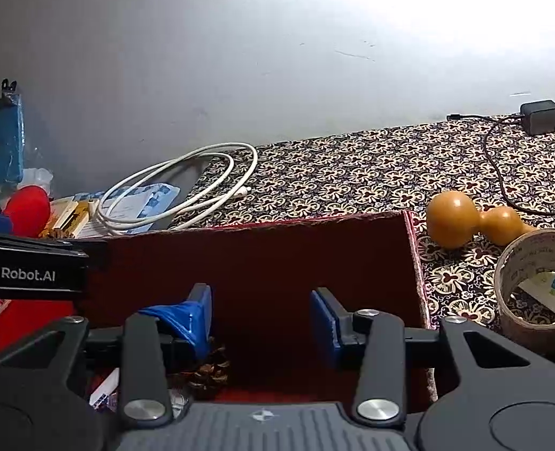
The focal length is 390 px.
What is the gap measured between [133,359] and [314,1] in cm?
60.1

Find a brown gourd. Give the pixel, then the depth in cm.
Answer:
(472, 224), 35.0 cm

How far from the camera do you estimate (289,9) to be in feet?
1.818

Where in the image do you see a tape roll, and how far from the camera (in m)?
(544, 285), 0.280 m

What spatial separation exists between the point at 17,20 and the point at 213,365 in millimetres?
769

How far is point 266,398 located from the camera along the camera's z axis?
0.948 feet

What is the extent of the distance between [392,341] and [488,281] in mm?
297

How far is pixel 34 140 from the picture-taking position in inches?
29.82

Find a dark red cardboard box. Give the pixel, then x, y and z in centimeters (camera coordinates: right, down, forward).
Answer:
[266,269], at (-0.8, 3.2, 28.5)

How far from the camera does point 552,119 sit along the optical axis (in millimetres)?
485

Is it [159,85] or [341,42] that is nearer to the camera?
[341,42]

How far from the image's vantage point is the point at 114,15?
589 millimetres

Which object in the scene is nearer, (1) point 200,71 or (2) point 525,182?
(2) point 525,182

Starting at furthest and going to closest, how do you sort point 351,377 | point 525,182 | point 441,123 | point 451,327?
point 441,123, point 525,182, point 351,377, point 451,327

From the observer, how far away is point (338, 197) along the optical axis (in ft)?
1.658

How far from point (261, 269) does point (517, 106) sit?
564 millimetres

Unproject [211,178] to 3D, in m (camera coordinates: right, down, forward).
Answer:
(-0.106, -0.075, 0.635)

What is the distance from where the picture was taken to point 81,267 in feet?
0.516

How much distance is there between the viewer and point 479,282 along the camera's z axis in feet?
1.081

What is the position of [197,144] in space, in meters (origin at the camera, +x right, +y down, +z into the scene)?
(-0.148, -0.149, 0.717)
